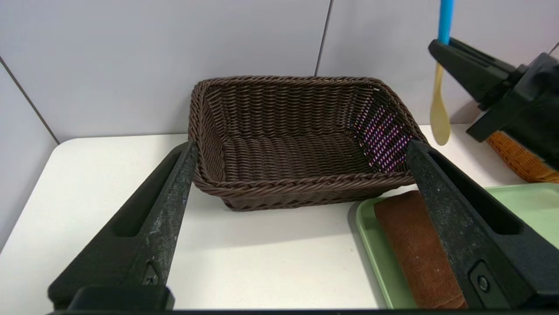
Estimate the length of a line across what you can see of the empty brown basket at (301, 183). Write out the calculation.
Actual span ~ 19.0 cm
Opposite edges: (303, 77), (312, 205)
Span in the image = sqrt((312 - 303)**2 + (205 - 77)**2) = 128 px
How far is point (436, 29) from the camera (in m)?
0.408
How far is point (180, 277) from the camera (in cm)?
32.1
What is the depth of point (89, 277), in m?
0.060
